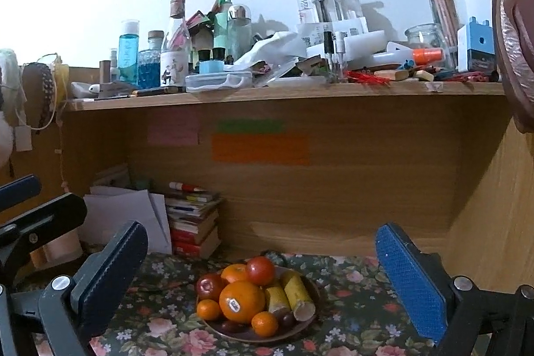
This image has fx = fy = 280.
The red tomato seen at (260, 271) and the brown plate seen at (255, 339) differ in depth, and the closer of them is the brown plate.
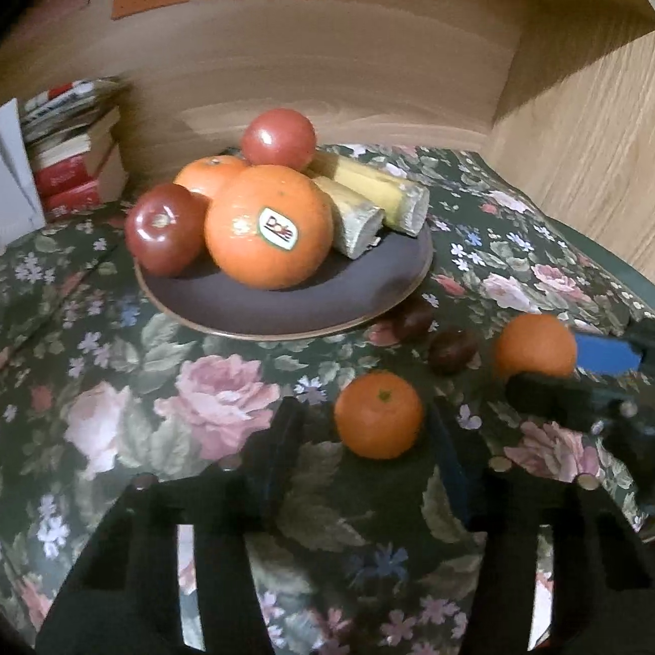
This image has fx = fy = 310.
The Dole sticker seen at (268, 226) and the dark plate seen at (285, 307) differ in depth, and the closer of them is the Dole sticker.
